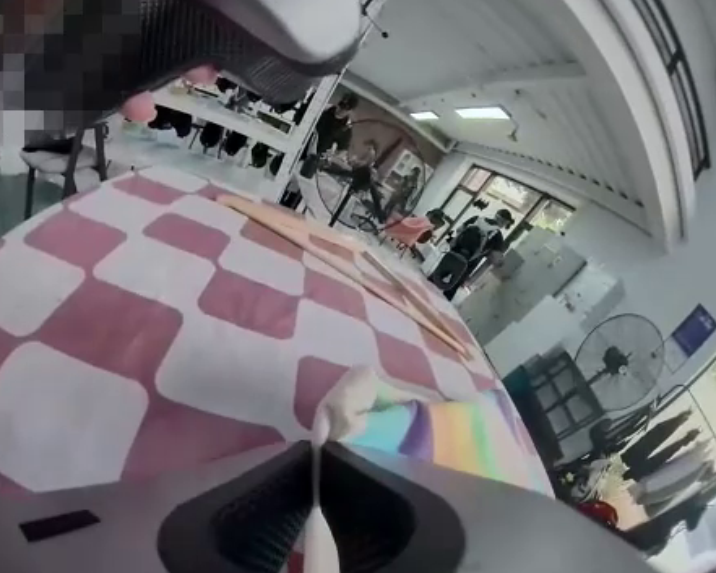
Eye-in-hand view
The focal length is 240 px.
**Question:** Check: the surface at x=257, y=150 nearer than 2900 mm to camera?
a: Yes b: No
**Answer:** a

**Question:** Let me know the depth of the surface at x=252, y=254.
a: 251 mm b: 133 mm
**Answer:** a

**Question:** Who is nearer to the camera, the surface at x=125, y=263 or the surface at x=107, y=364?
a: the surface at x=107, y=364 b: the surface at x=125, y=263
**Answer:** a

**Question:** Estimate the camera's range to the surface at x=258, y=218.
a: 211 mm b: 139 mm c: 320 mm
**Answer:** c

